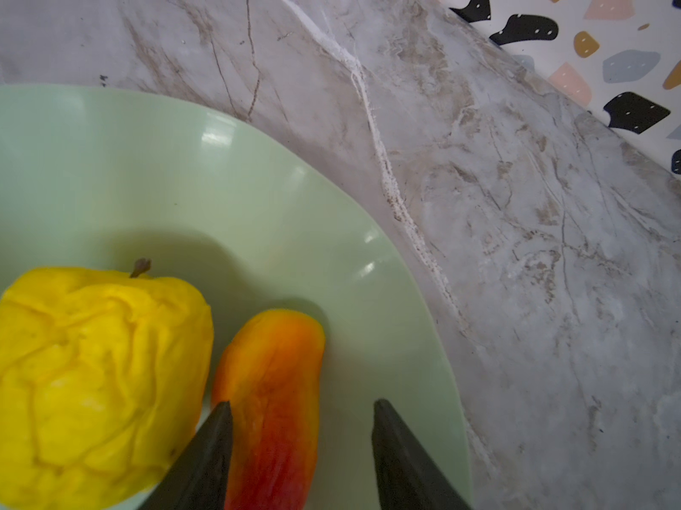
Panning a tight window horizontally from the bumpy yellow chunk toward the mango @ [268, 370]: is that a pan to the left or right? right
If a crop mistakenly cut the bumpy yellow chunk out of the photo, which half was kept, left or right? right
